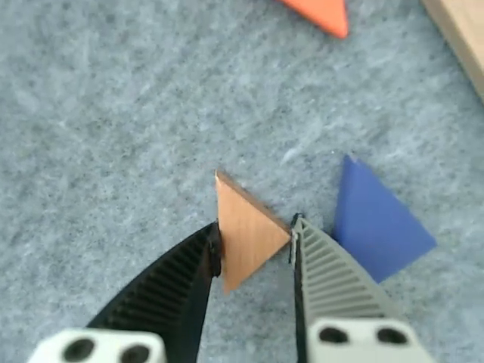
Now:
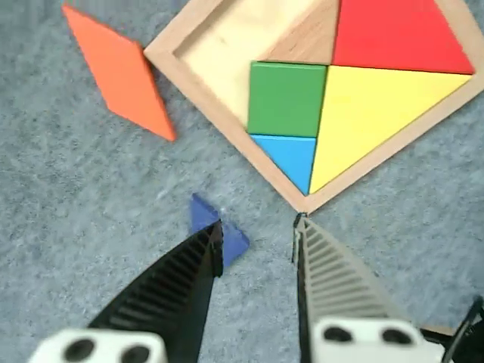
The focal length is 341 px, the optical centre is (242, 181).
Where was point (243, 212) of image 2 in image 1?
[426, 185]
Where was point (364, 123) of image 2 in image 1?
out of view
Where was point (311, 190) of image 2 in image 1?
out of view
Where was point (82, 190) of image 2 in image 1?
[147, 150]
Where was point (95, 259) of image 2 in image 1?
hidden
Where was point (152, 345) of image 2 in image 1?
on the gripper
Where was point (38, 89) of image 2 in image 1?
out of view
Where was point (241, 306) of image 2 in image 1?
hidden
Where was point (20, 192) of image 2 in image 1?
[30, 158]
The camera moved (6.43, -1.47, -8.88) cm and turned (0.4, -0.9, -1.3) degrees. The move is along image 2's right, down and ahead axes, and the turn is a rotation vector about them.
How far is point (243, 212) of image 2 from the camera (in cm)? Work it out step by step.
In image 1: (426, 185)
Lens distortion: small
With the camera's turn undone = (426, 185) rotated by (-0.4, 0.9, 1.3) degrees = (433, 192)
Shift in x = 433 - 243 = 190 px
Pixels from centre = 433 - 242 = 191 px
Depth = (focal length * move right - pixels from centre * move ahead) / shift = (341 * 6.43 - 191 * (-8.88)) / 190 = (2192.63 - (-1696.08)) / 190 = 3888.71 / 190 = 20.5 cm
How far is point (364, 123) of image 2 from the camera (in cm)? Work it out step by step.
In image 1: out of view, so can't triangulate
Estimated depth ≈ 17.0 cm
